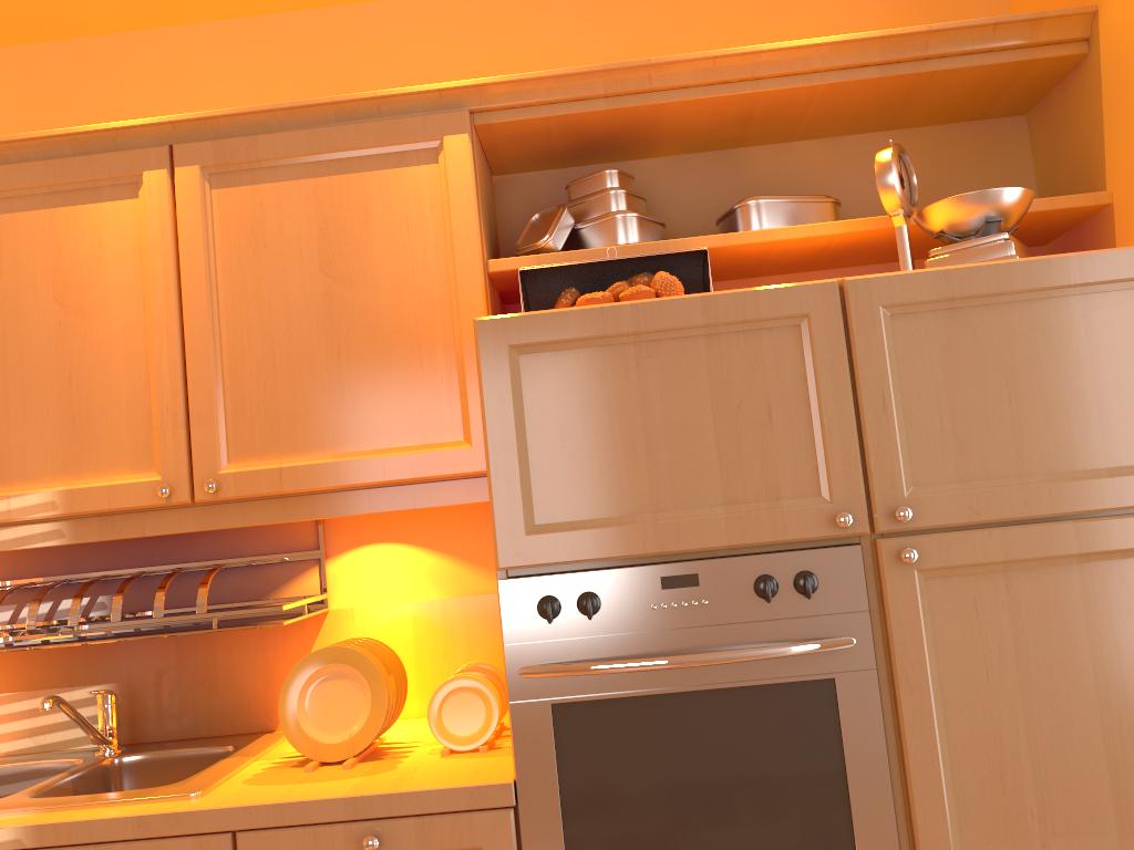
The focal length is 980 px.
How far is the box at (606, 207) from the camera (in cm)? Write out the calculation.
Edges: (567, 210), (645, 200)
Real size ≈ 16.8 cm
Apparent size = √((645 − 567)² + (210 − 200)²) = 79 px
Distance from the camera = focal length × real size / apparent size = 980 × 16.8 / 79 = 208.4 cm
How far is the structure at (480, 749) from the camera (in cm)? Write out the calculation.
Edges: (440, 756), (506, 728)
Real size ≈ 13.4 cm
Apparent size = √((506 − 440)² + (756 − 728)²) = 72 px
Distance from the camera = focal length × real size / apparent size = 980 × 13.4 / 72 = 182.4 cm
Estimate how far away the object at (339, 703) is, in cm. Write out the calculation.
Edges: (332, 646), (332, 762)
Real size ≈ 21.3 cm
Apparent size = 762 − 646 = 116 px
Distance from the camera = focal length × real size / apparent size = 980 × 21.3 / 116 = 179.9 cm
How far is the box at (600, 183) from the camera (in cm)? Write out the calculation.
Edges: (566, 189), (633, 176)
Real size ≈ 14.6 cm
Apparent size = √((633 − 566)² + (189 − 176)²) = 68 px
Distance from the camera = focal length × real size / apparent size = 980 × 14.6 / 68 = 210.4 cm
